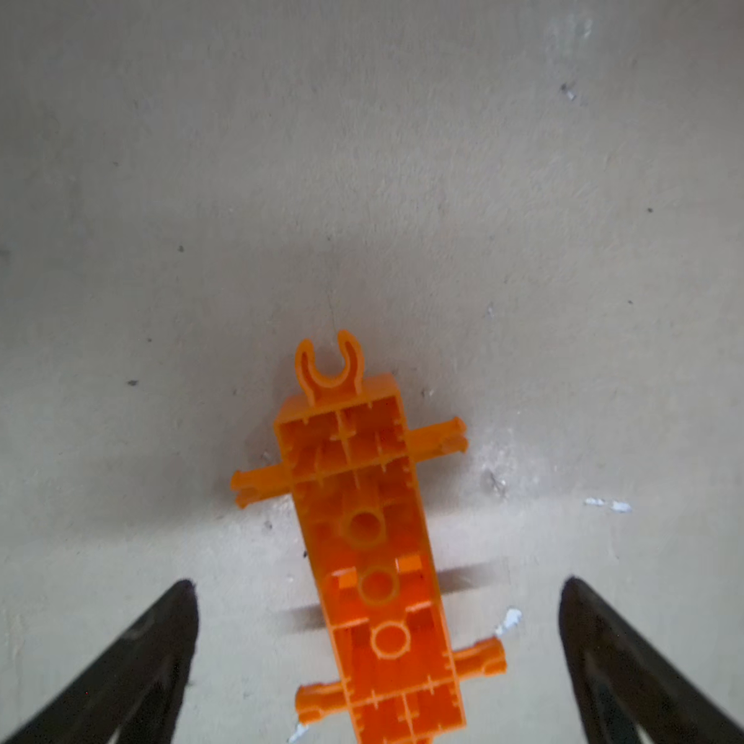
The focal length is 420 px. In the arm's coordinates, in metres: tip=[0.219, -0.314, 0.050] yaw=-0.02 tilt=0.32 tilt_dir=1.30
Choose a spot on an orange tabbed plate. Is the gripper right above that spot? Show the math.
Orange tabbed plate: pixel (365, 547)
Going straight down, the gripper lands at: (368, 555)
Gap right in the image ~ -0.001 m
Gap up in the image ~ 0.002 m
Image right, in the arm's axes = (cos(yaw), sin(yaw)) = (cos(-0.02), sin(-0.02)) = (1.000, -0.020)
Image up, in the arm's axes = (-sin(yaw), cos(yaw)) = (0.020, 1.000)
Move = gap right * image right + gap up * image up = -0.001 * (1.000, -0.020) + 0.002 * (0.020, 1.000) = (-0.001, 0.002) m
Target = tip + move = (0.219, -0.314) + (-0.001, 0.002) = (0.218, -0.312) m
Length of the move = sqrt((-0.001)**2 + 0.002**2) = 0.002 m
Lined up (within 0.02 m)? 0.002 < 0.02, so yes
